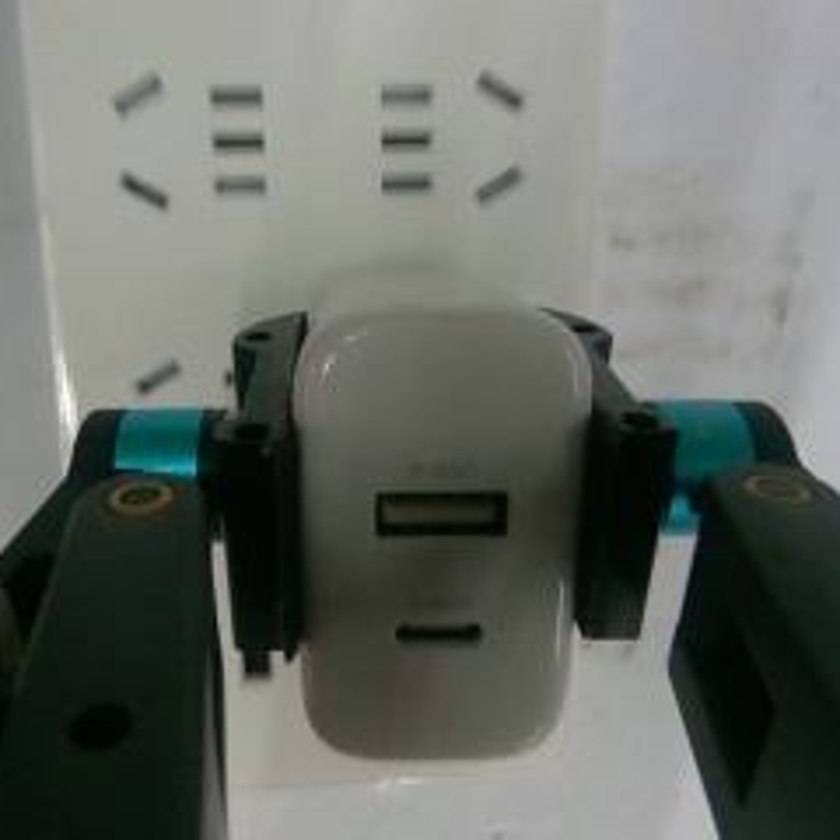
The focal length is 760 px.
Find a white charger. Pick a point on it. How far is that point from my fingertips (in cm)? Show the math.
Where the fingertips would meet: at (412, 463), depth: about 11.2 cm
White charger: at (442, 376), depth: about 8.6 cm
Ahead = object depth - fingertip depth = 8.6 - 11.2 = -2.6 cm
Right of the fingertips: about 0.1 cm
Down from the fingertips: about -1.1 cm
Straight-line distance = sqrt(ahead^2 + right^2 + down^2) = sqrt((-2.6)^2 + 0.1^2 + (-1.1)^2) = 2.8 cm
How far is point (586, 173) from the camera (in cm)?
11.7
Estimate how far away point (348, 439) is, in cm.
8.8
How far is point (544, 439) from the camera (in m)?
0.09
